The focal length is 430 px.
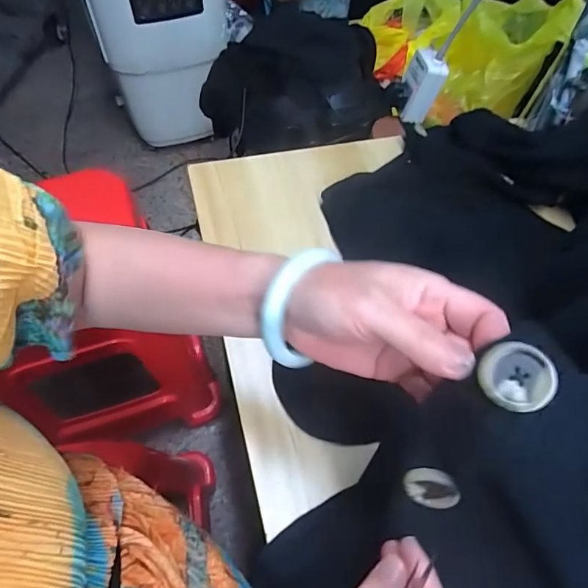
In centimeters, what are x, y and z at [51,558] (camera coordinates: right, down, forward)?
(-11.8, 12.9, 20.9)

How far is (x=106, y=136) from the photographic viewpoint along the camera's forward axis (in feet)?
5.212

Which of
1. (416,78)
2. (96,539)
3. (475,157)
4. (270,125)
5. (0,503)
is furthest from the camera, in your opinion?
(270,125)

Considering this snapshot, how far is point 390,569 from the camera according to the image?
0.696ft

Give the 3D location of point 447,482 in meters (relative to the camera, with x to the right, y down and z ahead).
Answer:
(0.075, 0.092, 0.215)

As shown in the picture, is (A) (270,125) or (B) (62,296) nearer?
(B) (62,296)

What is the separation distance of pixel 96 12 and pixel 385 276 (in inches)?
49.43

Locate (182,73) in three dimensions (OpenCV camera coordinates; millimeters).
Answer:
(-312, -612, 1200)

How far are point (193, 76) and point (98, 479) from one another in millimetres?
1152

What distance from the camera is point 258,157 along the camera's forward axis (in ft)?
1.857

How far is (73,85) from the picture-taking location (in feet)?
5.417

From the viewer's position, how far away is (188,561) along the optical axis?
445 mm

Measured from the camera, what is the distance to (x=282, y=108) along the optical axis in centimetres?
75.1

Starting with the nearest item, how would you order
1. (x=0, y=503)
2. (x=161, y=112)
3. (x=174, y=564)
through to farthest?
(x=0, y=503), (x=174, y=564), (x=161, y=112)

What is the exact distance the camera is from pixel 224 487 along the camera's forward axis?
3.337 feet

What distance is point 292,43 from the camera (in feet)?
2.345

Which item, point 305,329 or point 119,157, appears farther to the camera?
point 119,157

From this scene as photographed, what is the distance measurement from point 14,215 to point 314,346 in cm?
16.0

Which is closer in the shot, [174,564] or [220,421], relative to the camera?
[174,564]

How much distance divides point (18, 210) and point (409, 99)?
582 mm

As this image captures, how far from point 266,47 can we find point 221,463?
35.11 inches

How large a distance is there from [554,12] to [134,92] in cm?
107.6

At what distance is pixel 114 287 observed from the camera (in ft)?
0.975
